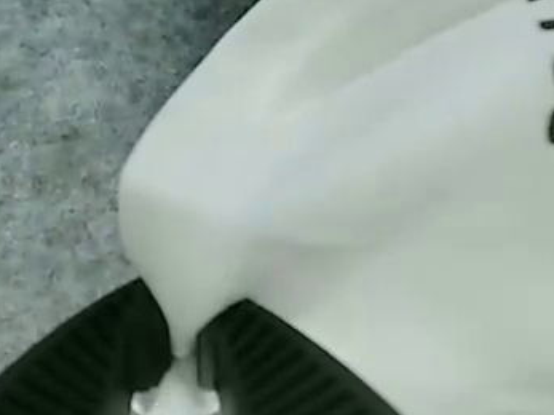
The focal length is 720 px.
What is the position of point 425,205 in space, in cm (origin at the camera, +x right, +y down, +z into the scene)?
(2.7, -0.1, 13.4)

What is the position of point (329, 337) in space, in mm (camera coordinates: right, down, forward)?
(10, 25, 143)

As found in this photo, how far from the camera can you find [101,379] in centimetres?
10.3

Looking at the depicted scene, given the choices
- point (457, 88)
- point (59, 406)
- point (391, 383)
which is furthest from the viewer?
point (391, 383)

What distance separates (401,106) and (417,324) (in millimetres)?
44

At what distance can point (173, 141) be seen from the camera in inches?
5.12

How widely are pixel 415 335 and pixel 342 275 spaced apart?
20mm

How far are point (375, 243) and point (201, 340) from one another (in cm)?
3.8

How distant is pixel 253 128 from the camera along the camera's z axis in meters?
0.13

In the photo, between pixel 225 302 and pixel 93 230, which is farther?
pixel 93 230

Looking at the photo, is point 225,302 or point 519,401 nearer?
point 225,302

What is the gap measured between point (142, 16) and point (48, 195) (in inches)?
1.70

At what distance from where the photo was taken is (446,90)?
127mm

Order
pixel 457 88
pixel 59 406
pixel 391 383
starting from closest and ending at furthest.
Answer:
1. pixel 59 406
2. pixel 457 88
3. pixel 391 383

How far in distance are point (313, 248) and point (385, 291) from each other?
0.70 inches

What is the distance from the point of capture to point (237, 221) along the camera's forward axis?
0.13 m

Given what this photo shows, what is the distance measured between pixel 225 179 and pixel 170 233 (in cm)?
1.4

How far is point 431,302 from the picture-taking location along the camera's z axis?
0.14 m

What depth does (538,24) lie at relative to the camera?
0.13 meters

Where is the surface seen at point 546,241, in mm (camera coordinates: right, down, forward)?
(50, 6, 139)

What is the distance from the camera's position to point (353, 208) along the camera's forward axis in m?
0.13

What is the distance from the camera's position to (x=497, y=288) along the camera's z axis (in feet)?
0.47

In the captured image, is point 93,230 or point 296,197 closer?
point 296,197
